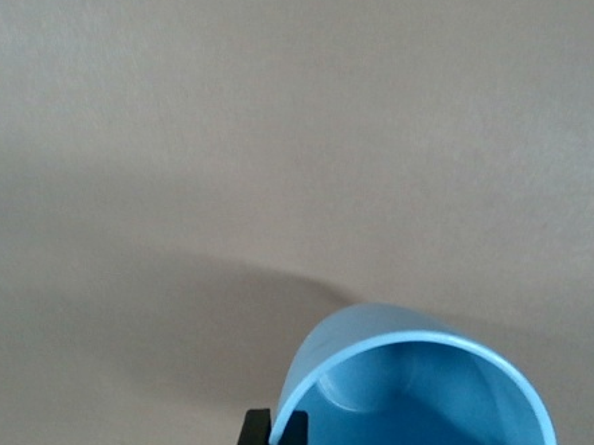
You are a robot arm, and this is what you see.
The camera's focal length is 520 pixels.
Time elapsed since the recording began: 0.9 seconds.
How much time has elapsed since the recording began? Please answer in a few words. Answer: 0.9 seconds
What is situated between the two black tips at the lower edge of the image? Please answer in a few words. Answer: The wall of the blue cup
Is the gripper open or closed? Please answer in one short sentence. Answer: The gripper is nearly closed, with its tips on either side of the cup's wall.
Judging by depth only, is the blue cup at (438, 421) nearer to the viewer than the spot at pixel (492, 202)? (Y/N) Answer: Y
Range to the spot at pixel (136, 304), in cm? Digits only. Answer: 26.1
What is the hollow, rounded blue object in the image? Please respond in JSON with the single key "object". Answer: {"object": "cup"}
